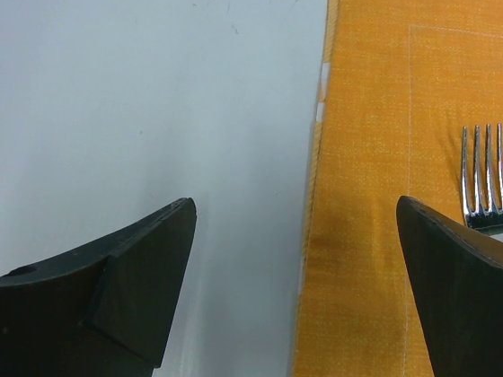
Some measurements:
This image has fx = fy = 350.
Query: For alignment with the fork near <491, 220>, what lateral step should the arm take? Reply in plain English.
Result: 99mm right to line up with the fork near <491, 220>.
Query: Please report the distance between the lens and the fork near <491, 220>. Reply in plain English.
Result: Maybe 174mm.
